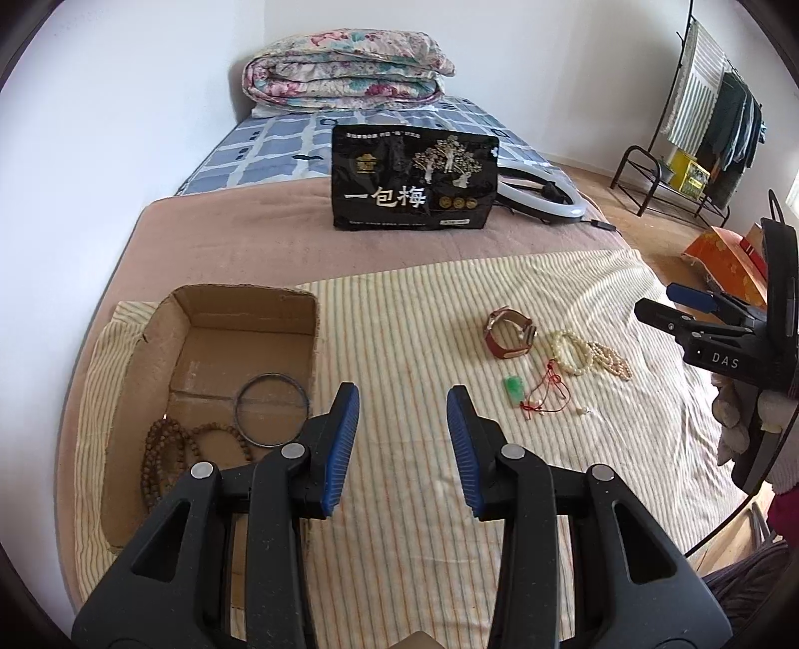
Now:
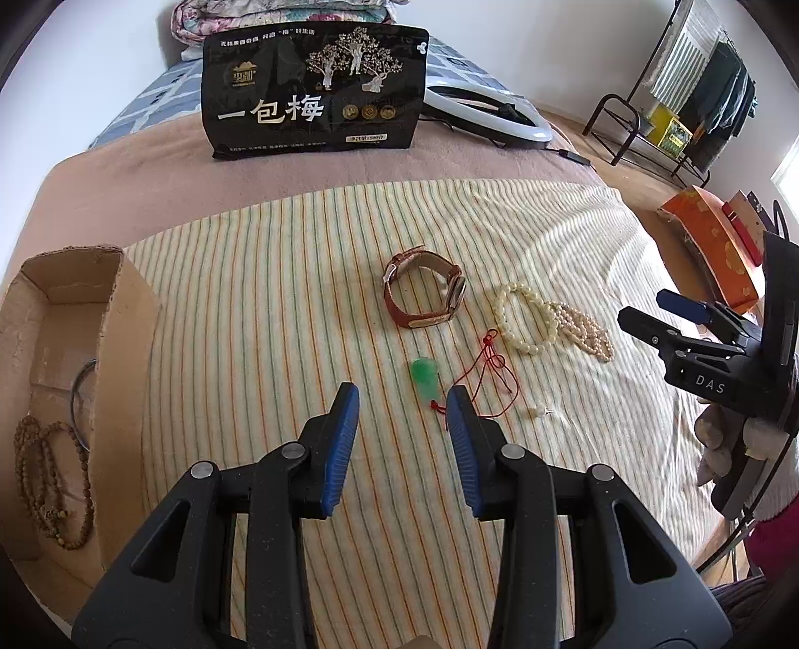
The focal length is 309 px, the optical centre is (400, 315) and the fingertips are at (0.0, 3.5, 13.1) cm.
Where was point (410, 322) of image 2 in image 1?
[504, 354]
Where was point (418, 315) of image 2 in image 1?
[508, 349]
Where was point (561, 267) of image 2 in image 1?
[594, 317]
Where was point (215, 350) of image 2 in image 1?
[376, 371]
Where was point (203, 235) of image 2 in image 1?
[348, 290]
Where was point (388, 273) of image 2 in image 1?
[490, 324]
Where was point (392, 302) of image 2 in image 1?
[494, 342]
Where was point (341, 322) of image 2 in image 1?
[461, 354]
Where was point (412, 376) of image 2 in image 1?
[507, 387]
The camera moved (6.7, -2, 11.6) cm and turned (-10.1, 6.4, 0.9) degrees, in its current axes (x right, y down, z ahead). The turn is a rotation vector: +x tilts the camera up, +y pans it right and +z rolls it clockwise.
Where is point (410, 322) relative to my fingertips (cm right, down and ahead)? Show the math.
In image 1: (504, 354)
Lens distortion: too large to triangulate
Depth by eye: about 20.1 cm
Right of the camera = (x - centre x) * depth / focal length = (410 - 400) * 20.1 / 309 = 0.7 cm
Down from the camera = (y - centre y) * depth / focal length = (322 - 315) * 20.1 / 309 = 0.5 cm
Offset = (right, down, depth) - fingertips = (0.7, 0.5, 20.1) - (0.0, 3.5, 13.1) = (0.7, -3.0, 7.0) cm
Is that point where the fingertips would close? no
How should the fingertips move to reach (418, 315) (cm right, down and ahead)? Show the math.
In image 1: (508, 349)
Lens distortion: too large to triangulate
Depth by eye: about 19.7 cm
Right of the camera = (x - centre x) * depth / focal length = (418 - 400) * 19.7 / 309 = 1.1 cm
Down from the camera = (y - centre y) * depth / focal length = (315 - 315) * 19.7 / 309 = 0.0 cm
Offset = (right, down, depth) - fingertips = (1.1, 0.0, 19.7) - (0.0, 3.5, 13.1) = (1.1, -3.5, 6.6) cm
Is that point where the fingertips would close? no
